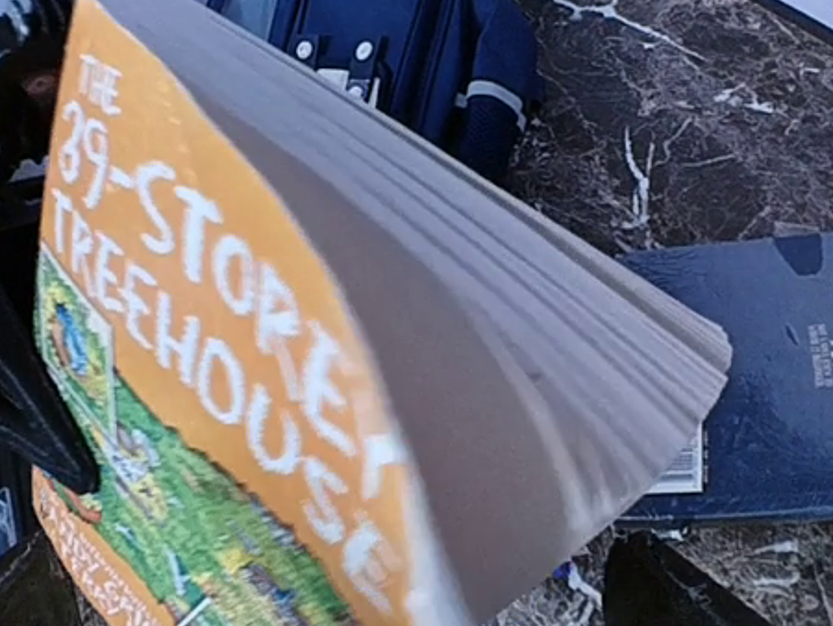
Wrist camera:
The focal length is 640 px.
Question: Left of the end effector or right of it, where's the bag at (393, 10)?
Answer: right

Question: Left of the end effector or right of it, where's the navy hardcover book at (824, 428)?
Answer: right

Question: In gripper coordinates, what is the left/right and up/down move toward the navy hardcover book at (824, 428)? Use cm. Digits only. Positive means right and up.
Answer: 23.4, -8.7

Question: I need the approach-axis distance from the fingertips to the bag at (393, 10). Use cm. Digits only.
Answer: 40.5

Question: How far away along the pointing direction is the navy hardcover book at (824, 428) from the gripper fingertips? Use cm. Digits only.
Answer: 11.7

